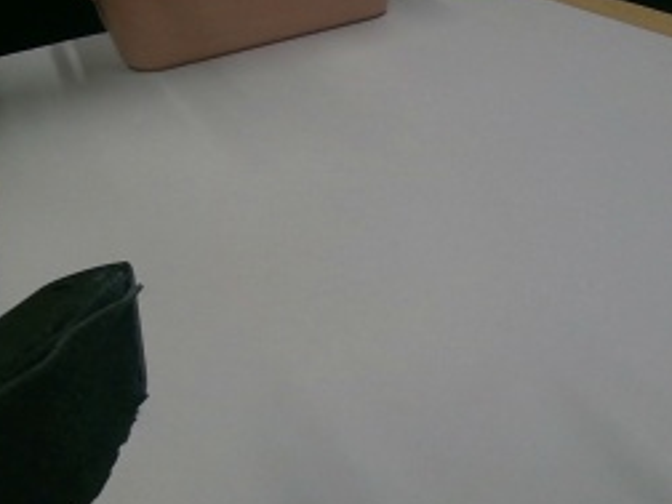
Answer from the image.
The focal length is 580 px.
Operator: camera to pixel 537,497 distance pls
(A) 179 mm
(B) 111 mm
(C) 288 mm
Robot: (A)
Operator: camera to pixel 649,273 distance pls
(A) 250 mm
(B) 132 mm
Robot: (A)
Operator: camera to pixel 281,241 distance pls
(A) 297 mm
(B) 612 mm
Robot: (A)
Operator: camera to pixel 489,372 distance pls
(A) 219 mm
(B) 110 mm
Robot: (A)
